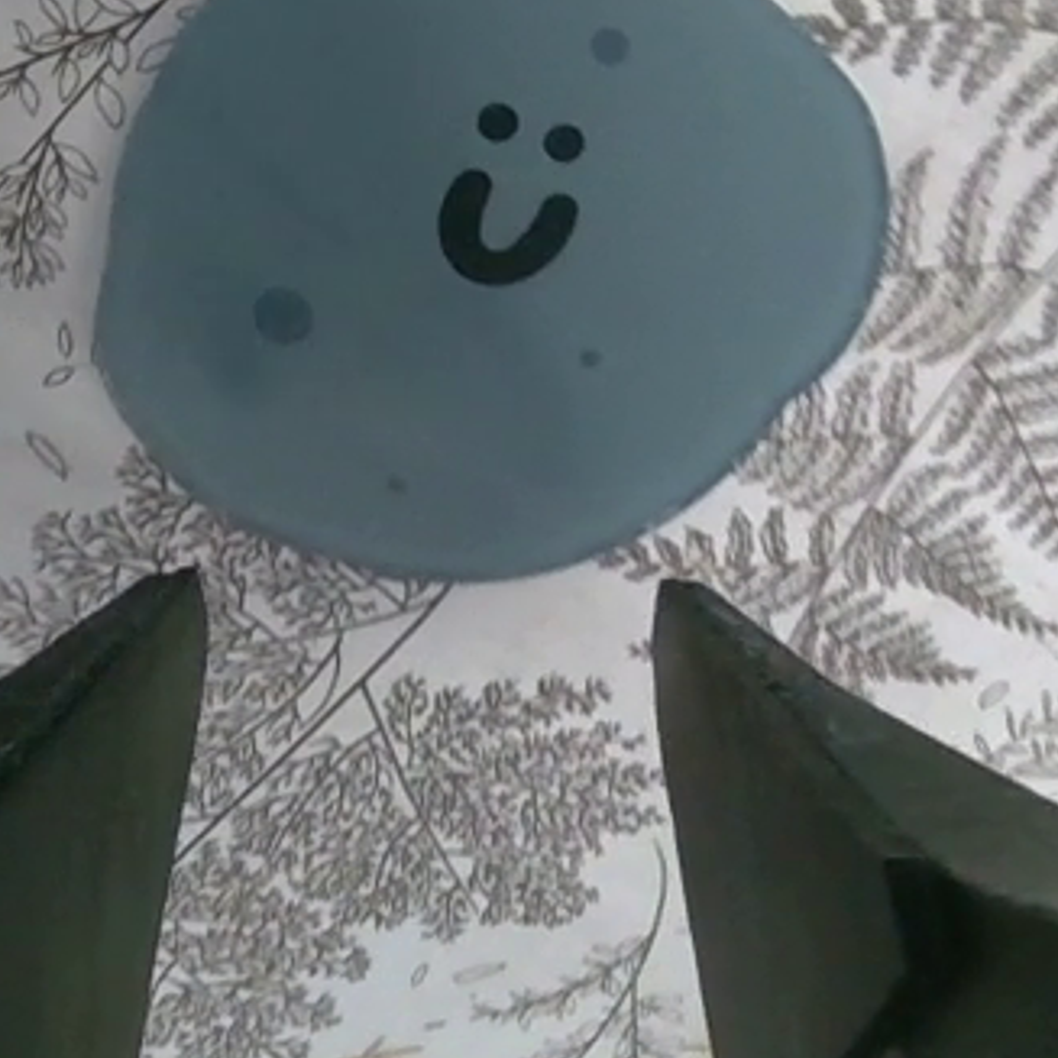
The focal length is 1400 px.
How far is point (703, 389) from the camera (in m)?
0.17
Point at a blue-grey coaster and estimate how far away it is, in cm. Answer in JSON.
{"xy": [499, 244], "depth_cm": 15.5}
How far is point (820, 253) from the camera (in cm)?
15.6
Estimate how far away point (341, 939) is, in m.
0.23
